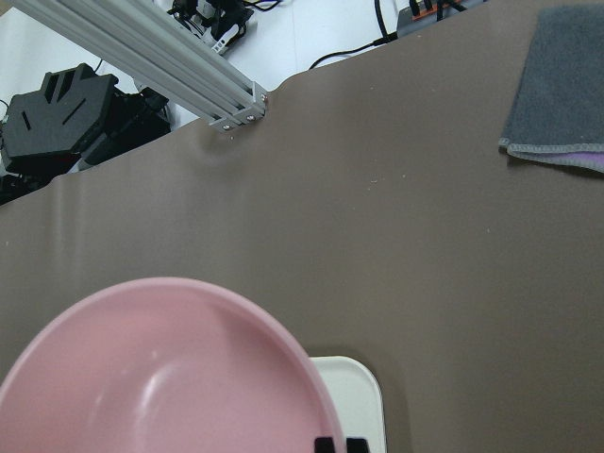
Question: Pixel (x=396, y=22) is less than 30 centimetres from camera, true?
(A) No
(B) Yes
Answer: (A)

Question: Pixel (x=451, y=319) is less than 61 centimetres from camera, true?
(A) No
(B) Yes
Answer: (B)

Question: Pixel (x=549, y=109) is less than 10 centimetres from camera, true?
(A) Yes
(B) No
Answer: (B)

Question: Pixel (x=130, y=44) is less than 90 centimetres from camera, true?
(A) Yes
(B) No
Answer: (A)

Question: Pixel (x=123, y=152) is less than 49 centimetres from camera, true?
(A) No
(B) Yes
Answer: (A)

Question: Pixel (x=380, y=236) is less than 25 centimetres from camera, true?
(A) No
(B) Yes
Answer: (A)

